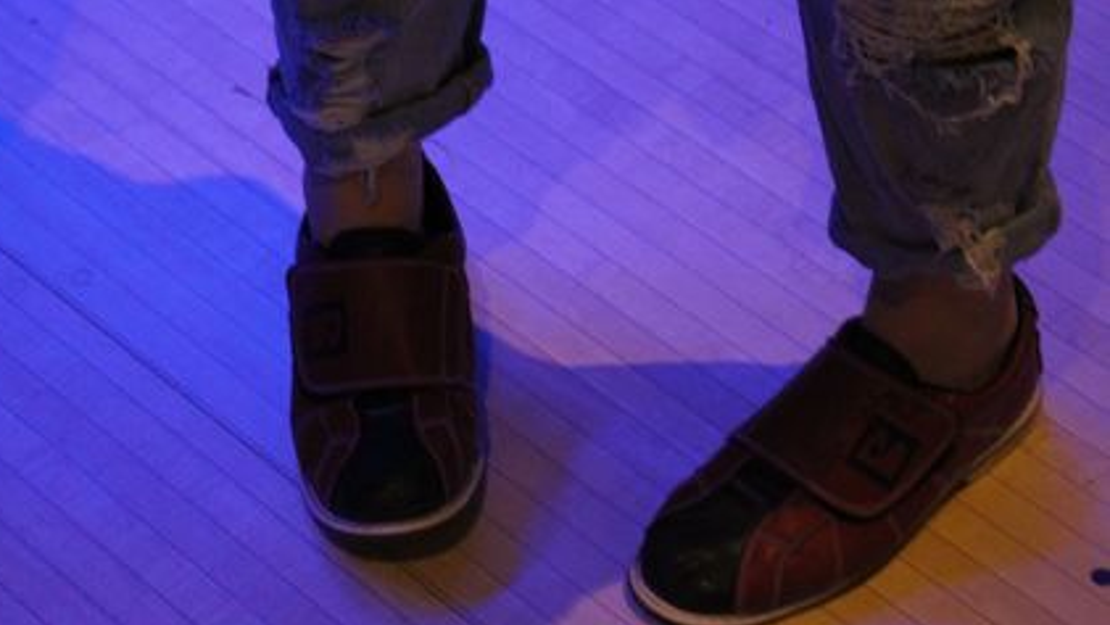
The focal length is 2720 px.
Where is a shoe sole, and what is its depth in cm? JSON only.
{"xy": [823, 597], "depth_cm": 153.3}
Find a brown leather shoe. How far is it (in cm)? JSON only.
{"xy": [826, 481], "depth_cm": 152.4}
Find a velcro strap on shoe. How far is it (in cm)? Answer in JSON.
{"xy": [850, 433], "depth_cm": 152.8}
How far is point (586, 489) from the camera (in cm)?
160.6
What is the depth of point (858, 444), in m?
1.53
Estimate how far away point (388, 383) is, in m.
1.56
